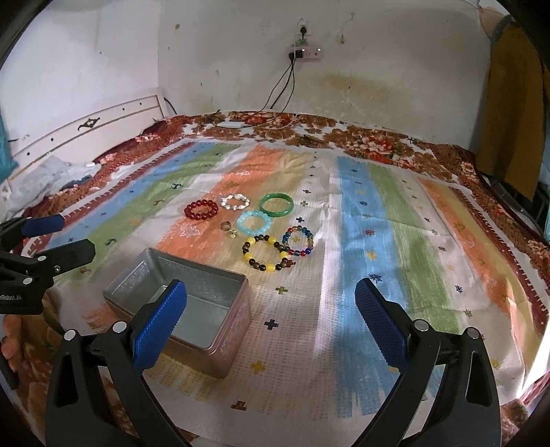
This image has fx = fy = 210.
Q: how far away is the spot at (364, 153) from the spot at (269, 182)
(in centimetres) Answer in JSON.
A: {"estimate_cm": 49.3}
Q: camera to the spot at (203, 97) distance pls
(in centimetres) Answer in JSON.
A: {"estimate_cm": 110.4}
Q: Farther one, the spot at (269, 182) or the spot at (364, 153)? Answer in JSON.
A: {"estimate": "spot at (364, 153)"}
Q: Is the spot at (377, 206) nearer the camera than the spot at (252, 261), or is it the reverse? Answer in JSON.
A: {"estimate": "spot at (252, 261)"}
